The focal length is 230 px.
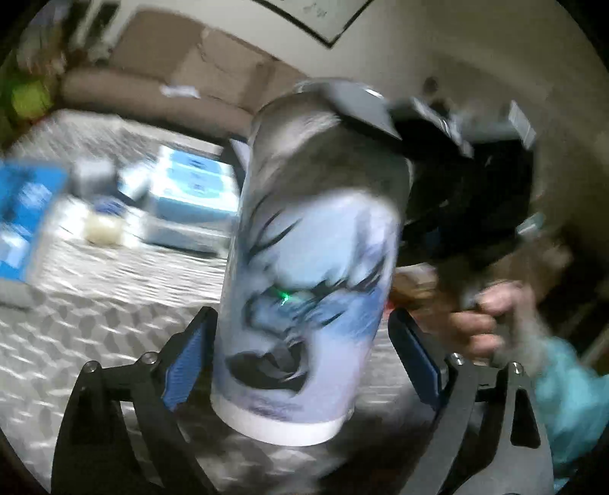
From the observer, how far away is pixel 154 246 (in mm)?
290

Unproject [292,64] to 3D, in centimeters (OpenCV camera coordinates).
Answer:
(-8.6, -158.2, 159.8)

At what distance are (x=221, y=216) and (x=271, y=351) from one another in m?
0.261

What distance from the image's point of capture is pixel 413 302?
55.8cm

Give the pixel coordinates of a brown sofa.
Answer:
[152,88]

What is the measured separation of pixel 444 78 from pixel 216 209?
12.478 ft

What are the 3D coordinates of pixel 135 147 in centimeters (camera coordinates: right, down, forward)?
(-40.6, -23.7, 42.6)

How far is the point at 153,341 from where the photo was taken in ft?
0.659

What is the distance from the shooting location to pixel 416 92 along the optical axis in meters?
2.384

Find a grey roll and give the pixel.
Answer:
[93,175]

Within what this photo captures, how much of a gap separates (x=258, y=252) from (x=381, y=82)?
114.71 inches

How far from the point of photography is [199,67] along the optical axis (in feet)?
3.545

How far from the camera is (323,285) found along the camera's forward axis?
0.240 ft

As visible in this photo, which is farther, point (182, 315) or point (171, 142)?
point (171, 142)

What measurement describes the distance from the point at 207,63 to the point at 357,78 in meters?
1.588

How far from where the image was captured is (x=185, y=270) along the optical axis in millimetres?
297

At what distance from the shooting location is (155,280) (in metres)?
0.256

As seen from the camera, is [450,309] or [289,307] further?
[450,309]

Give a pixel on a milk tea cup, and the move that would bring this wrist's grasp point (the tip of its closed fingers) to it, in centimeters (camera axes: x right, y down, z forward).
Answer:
[312, 267], offset (0.3, -2.8, -5.8)

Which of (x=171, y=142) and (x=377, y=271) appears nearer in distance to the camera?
(x=377, y=271)
